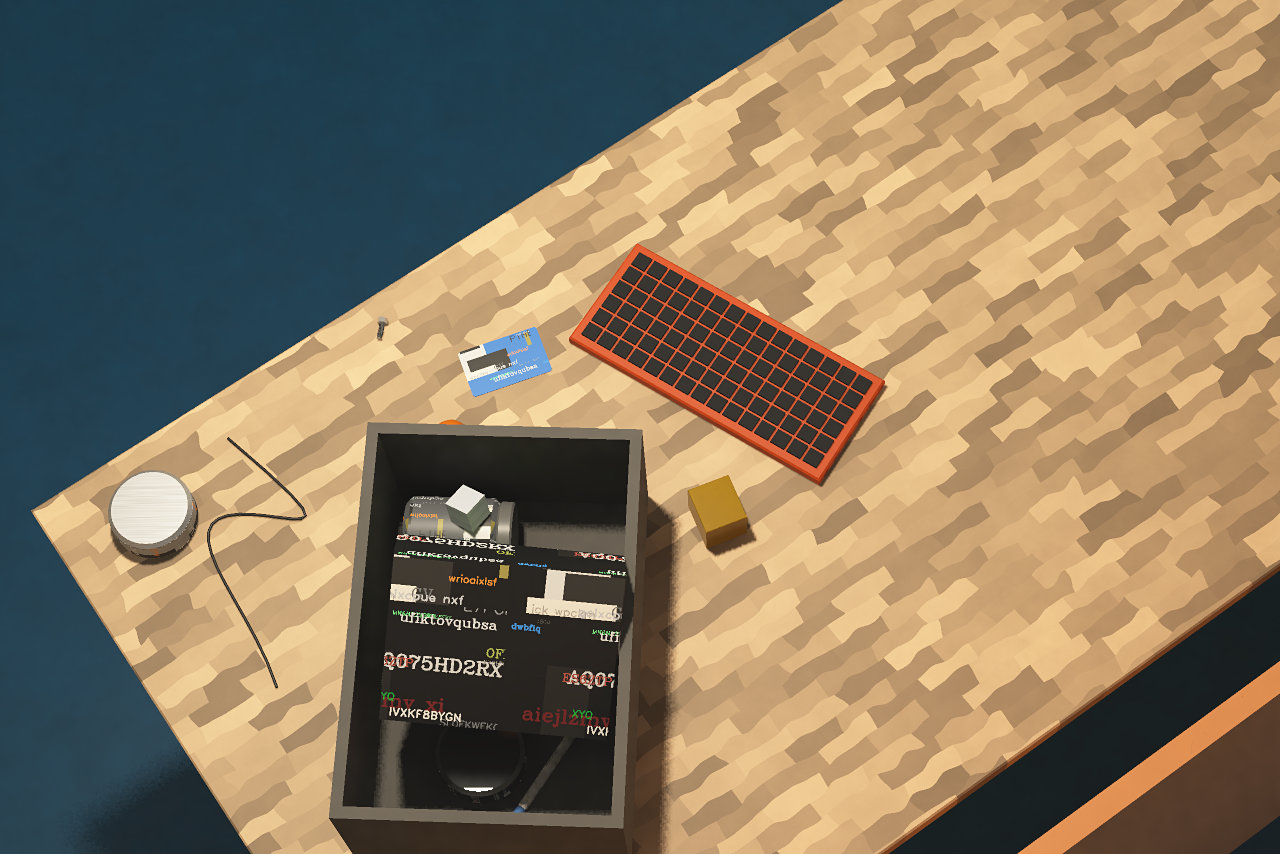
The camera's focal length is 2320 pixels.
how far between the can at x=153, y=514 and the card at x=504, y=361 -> 0.39 metres
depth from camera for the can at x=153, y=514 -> 2.31 metres
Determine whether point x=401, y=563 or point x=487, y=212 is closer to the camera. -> point x=401, y=563
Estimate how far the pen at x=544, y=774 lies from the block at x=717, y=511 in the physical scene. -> 0.31 metres
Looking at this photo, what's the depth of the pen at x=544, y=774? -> 2.22 metres
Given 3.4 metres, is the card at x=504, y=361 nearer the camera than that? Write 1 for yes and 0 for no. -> 1
